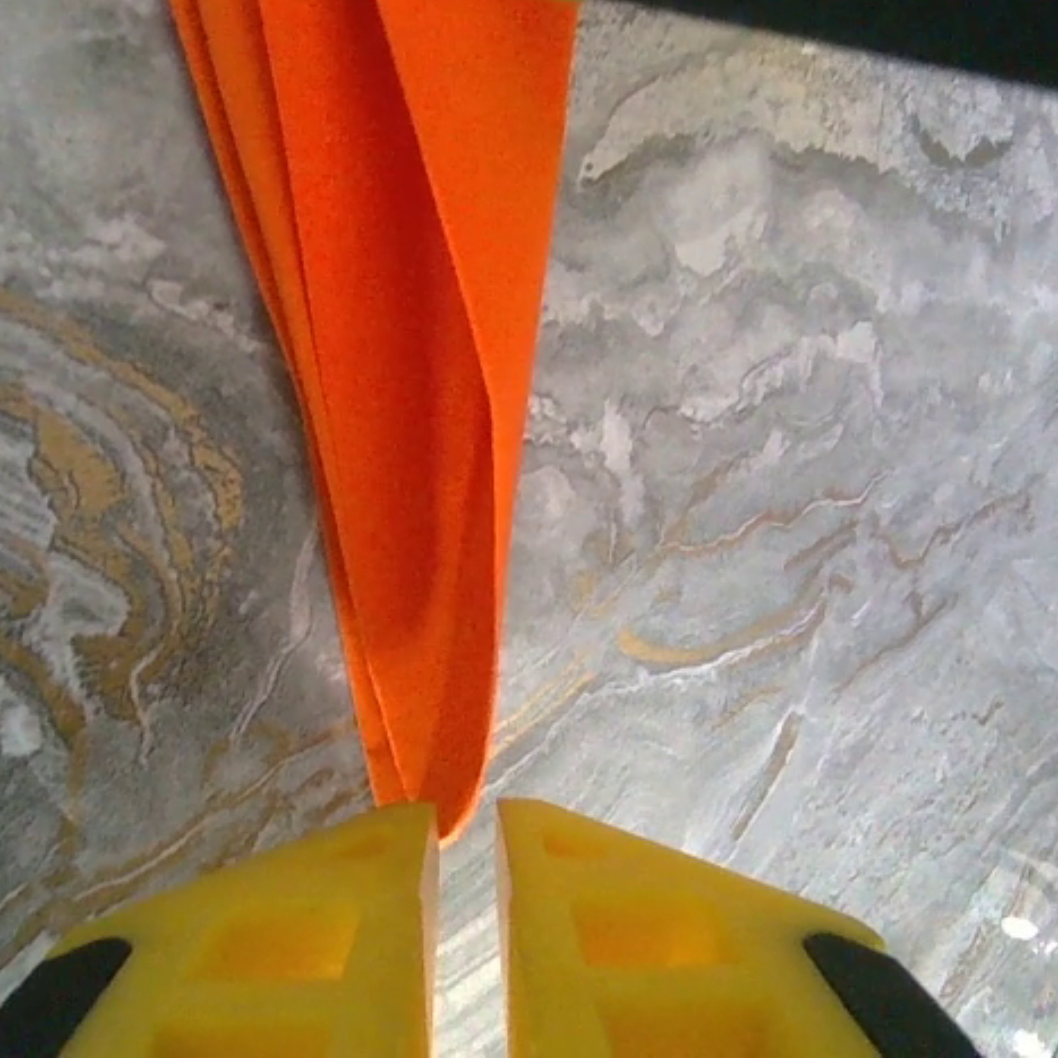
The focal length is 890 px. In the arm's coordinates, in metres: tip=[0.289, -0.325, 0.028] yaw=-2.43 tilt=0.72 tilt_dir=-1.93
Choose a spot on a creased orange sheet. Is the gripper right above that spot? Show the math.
Creased orange sheet: pixel (386, 105)
Where the gripper would land: (408, 815)
Gap right in the picture ≈ -0.005 m
Gap up in the picture ≈ 0.076 m
Picture right, in the arm's axes = (cos(yaw), sin(yaw)) = (cos(-2.43), sin(-2.43)) = (-0.757, -0.653)
Picture up, in the arm's axes = (-sin(yaw), cos(yaw)) = (0.653, -0.757)
Move = gap right × picture right + gap up × picture up = -0.005 × (-0.757, -0.653) + 0.076 × (0.653, -0.757) = (0.053, -0.054) m
Target = tip + move = (0.289, -0.325) + (0.053, -0.054) = (0.342, -0.379) m
Distance to move = √(0.053² + (-0.054)²) = 0.076 m
Lined up (within 0.02 m)? 0.076 ≥ 0.02, so no
